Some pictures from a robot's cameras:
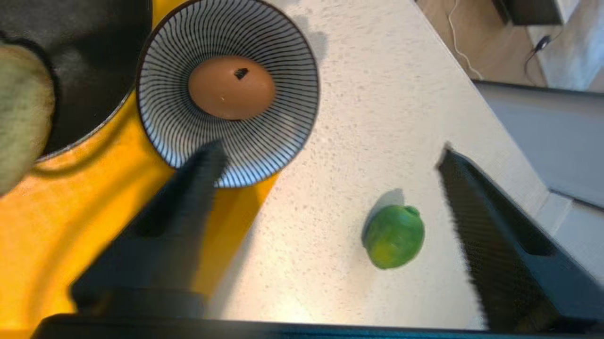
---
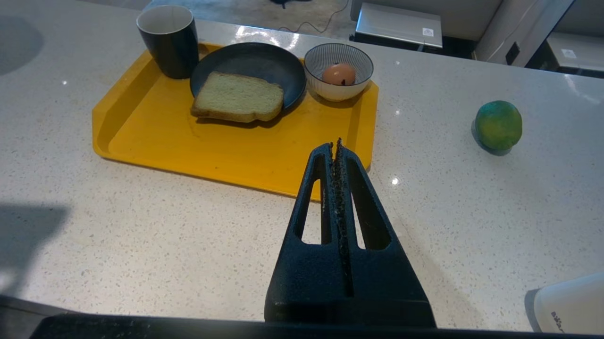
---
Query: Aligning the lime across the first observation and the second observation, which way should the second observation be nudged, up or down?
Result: down
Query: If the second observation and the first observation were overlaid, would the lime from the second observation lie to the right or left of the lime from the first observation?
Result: right
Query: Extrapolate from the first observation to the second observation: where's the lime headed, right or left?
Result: right
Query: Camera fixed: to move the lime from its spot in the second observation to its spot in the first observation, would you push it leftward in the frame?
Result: yes
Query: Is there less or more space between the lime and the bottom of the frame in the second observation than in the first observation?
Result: more
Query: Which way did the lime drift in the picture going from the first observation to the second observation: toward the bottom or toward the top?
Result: toward the top
